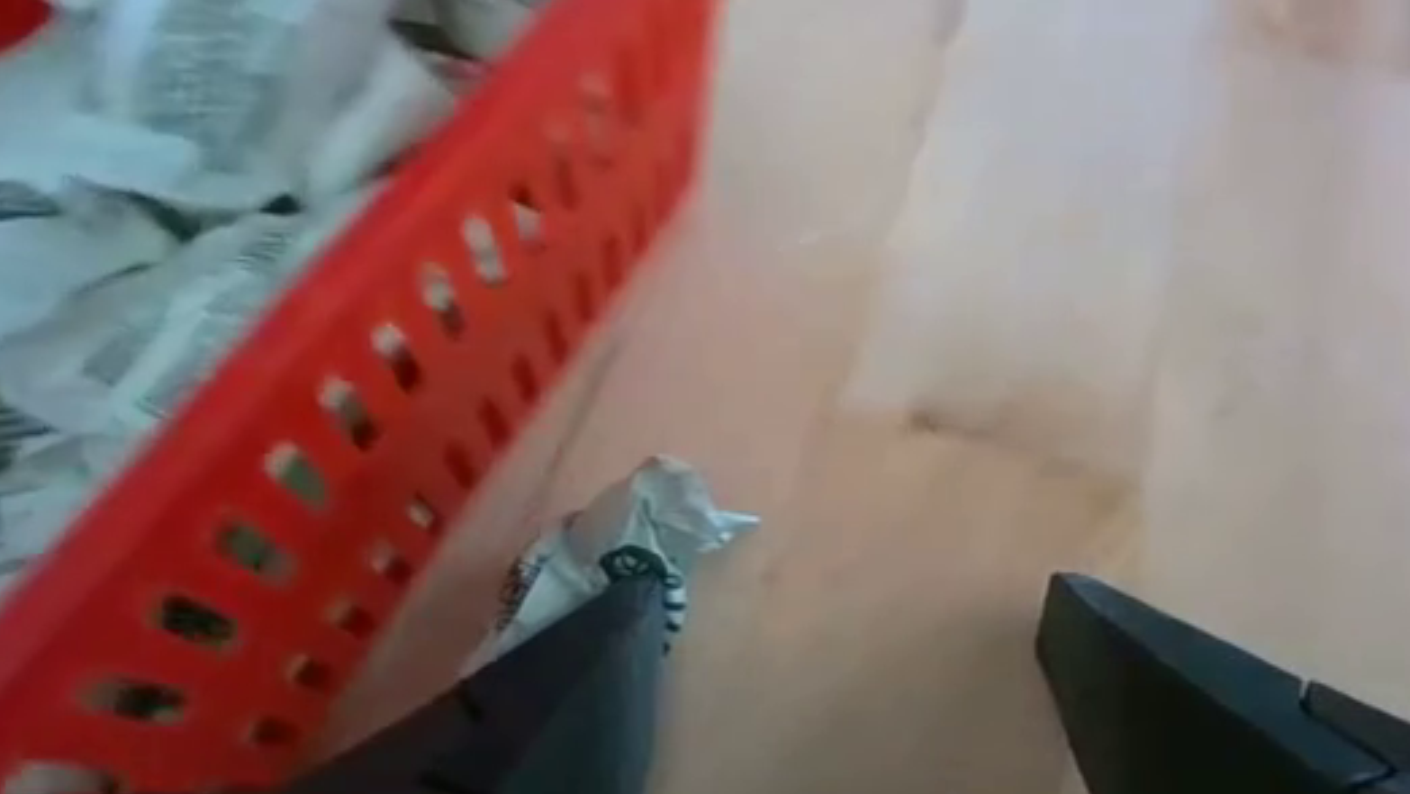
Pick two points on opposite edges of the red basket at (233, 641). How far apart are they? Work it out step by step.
Physical span ≈ 11.5 cm
Opposite edges: (71, 769), (706, 79)
Span in the image = √((706 - 71)² + (769 - 79)²) = 938 px
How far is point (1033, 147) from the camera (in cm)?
15.2
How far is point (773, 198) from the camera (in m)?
0.15
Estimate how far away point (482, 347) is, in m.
0.11
